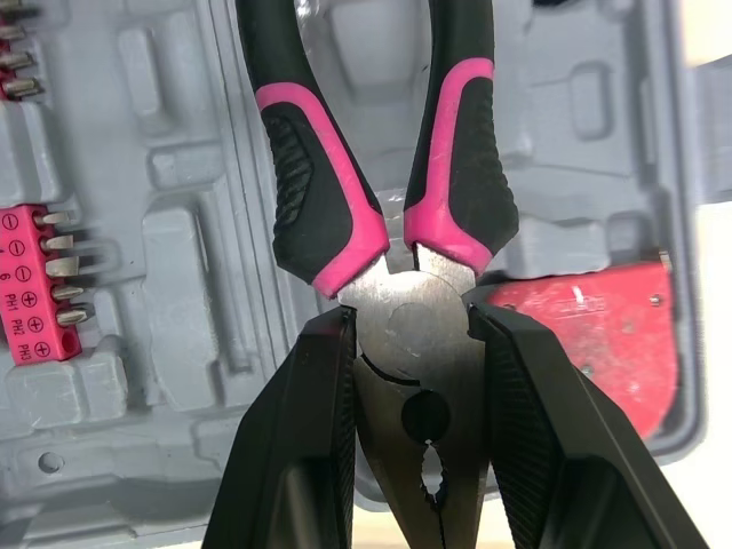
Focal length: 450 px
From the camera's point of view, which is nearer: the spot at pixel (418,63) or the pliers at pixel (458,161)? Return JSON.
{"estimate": "pliers at pixel (458,161)"}
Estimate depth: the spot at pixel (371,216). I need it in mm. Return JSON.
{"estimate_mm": 83}
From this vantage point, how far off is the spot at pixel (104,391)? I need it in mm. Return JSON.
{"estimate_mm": 136}
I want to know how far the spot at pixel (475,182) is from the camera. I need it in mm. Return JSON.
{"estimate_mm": 82}
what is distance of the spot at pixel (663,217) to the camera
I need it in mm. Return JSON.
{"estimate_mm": 143}
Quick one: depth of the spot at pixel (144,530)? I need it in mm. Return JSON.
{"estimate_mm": 141}
